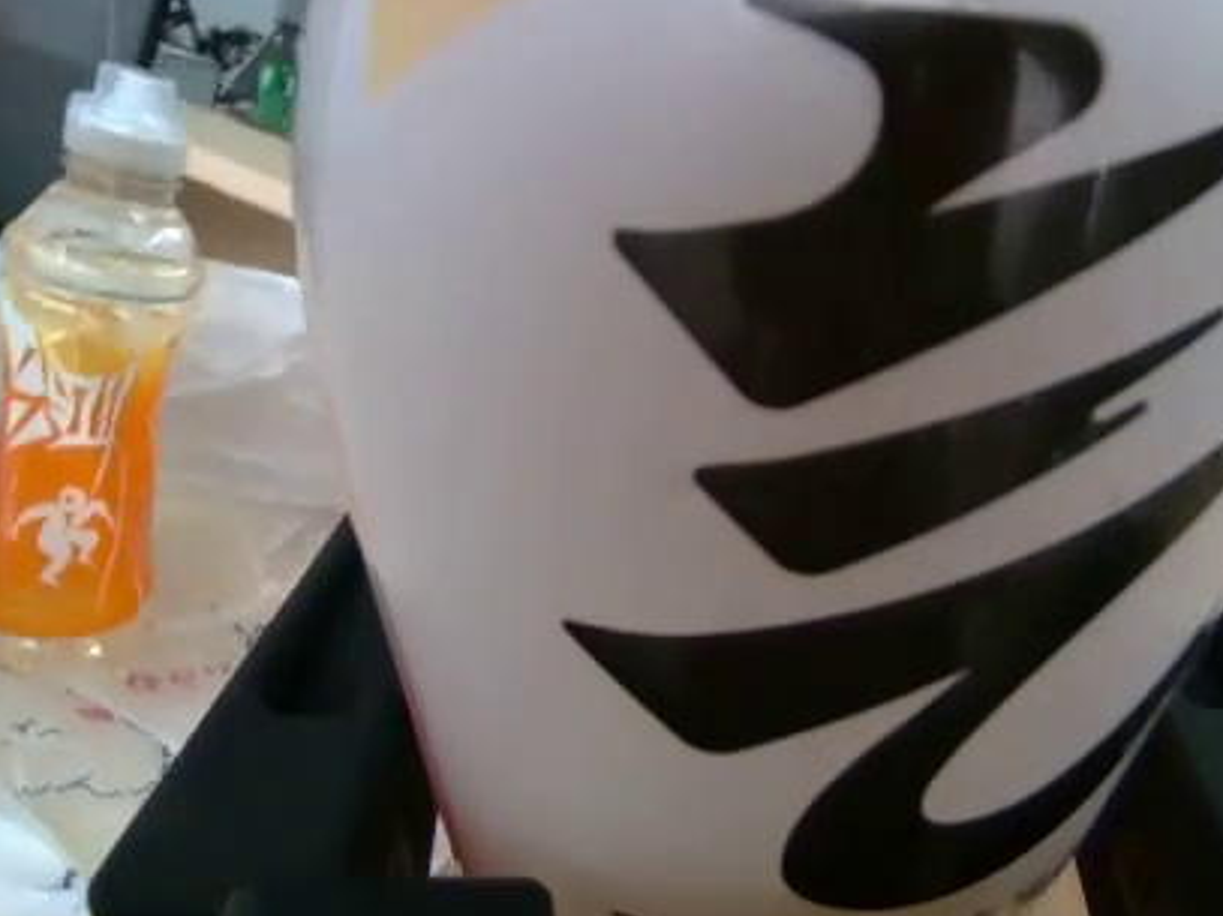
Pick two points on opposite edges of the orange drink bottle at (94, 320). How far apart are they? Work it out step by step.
Actual size ≈ 21.9 cm
Edges: (58, 649), (122, 79)
Size in the image = √((122 − 58)² + (649 − 79)²) = 574 px
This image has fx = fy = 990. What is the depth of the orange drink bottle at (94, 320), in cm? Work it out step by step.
Depth = focal length × actual size / size in the image = 990 × 21.9 / 574 = 37.8 cm
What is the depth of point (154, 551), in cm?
46.3
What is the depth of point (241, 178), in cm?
55.7
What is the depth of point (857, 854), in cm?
7.1
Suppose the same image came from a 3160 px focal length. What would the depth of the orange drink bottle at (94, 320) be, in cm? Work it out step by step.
Depth = focal length × actual size / size in the image = 3160 × 21.9 / 574 = 120.6 cm
